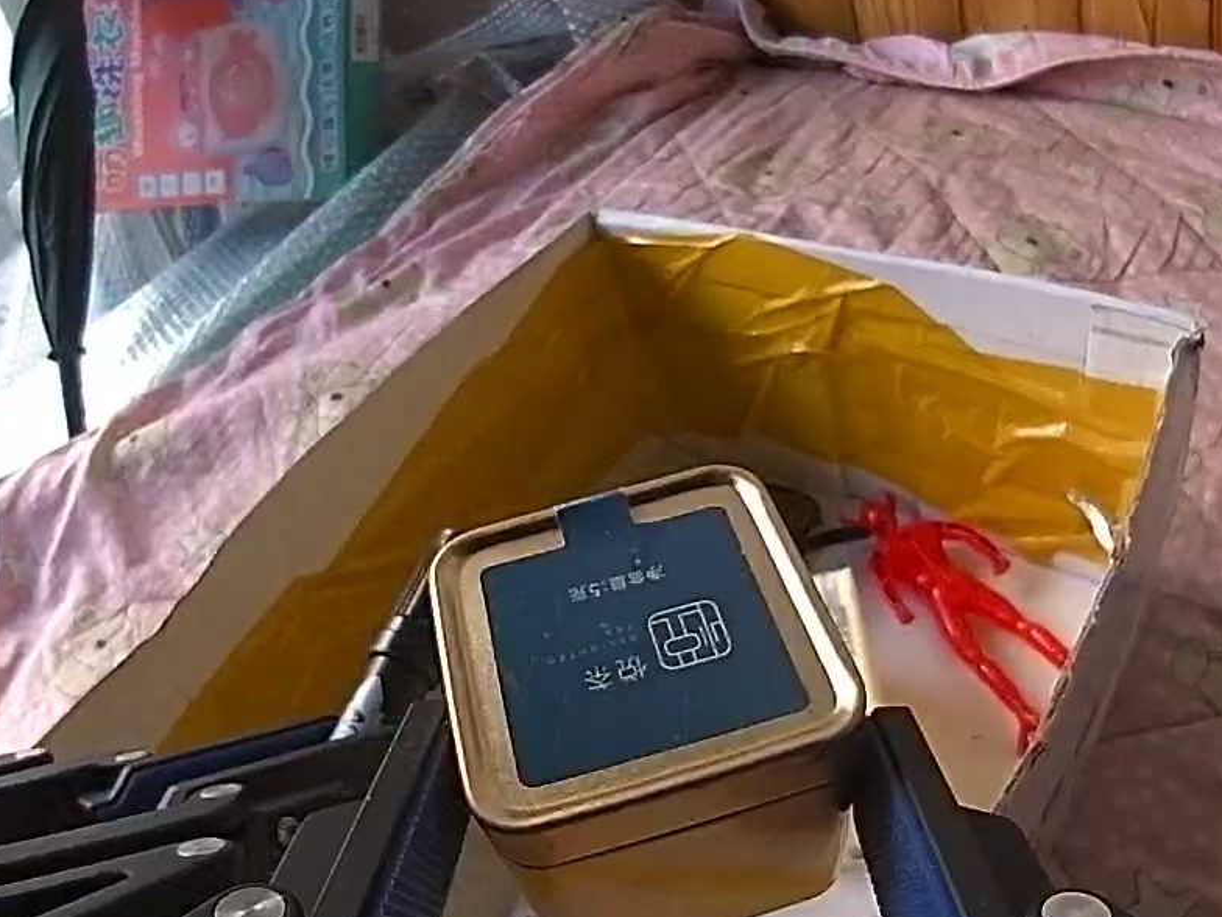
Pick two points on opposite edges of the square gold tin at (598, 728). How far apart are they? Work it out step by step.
Physical span ~ 4.7 cm
Edge pixels: (460, 769), (848, 656)
Apparent span = sqrt((848 - 460)**2 + (769 - 656)**2) = 404 px
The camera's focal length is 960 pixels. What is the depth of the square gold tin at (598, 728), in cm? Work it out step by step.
Distance from the camera = focal length * physical span / apparent span = 960 * 4.7 / 404 = 11.2 cm
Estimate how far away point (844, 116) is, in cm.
60.7
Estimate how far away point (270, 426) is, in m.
0.494
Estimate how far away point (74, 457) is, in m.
0.490
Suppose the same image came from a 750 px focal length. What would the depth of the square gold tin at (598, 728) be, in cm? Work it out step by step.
Distance from the camera = focal length * physical span / apparent span = 750 * 4.7 / 404 = 8.7 cm
